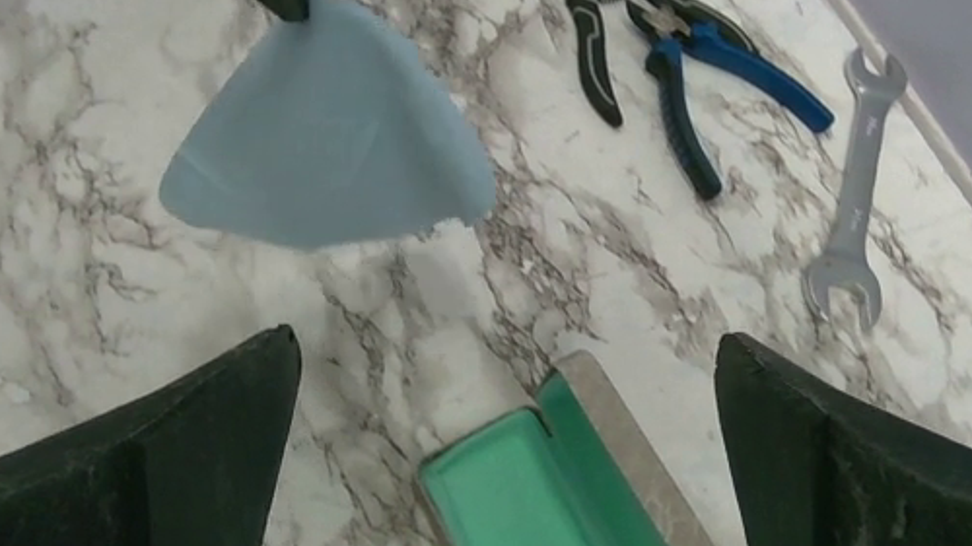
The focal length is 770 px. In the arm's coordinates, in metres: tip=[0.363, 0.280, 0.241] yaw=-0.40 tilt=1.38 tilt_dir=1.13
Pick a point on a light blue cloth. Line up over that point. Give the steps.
Light blue cloth: at (329, 142)
Spot straight below the gripper: (410, 535)
Offset right in the image ~ -0.049 m
Offset up in the image ~ 0.118 m
Image right, in the arm's axes = (cos(yaw), sin(yaw)) = (cos(-0.40), sin(-0.40)) = (0.921, -0.389)
Image up, in the arm's axes = (-sin(yaw), cos(yaw)) = (0.389, 0.921)
Move = offset right * image right + offset up * image up = -0.049 * (0.921, -0.389) + 0.118 * (0.389, 0.921) = (0.001, 0.128) m
Target = tip + move = (0.363, 0.280) + (0.001, 0.128) = (0.364, 0.408) m
Distance to move = sqrt(0.001**2 + 0.128**2) = 0.128 m
Lined up before moving (within 0.02 m)? 0.128 >= 0.02, so no
